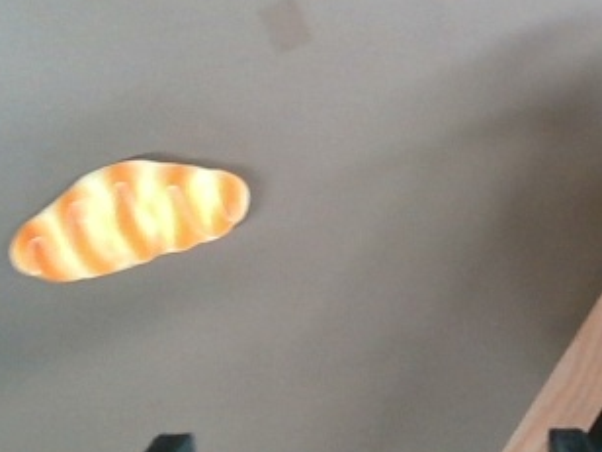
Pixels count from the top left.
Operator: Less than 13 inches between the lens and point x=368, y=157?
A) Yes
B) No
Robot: B)
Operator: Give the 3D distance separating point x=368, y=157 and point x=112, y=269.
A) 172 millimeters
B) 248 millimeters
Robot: A)
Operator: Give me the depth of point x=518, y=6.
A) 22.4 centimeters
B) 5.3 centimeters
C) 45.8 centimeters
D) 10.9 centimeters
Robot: C)
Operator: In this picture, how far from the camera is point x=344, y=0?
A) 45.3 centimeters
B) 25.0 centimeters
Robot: A)
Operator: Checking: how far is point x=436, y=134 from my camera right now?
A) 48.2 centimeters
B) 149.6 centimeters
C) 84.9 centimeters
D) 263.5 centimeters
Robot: A)
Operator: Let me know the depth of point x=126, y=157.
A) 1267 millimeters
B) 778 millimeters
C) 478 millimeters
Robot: C)
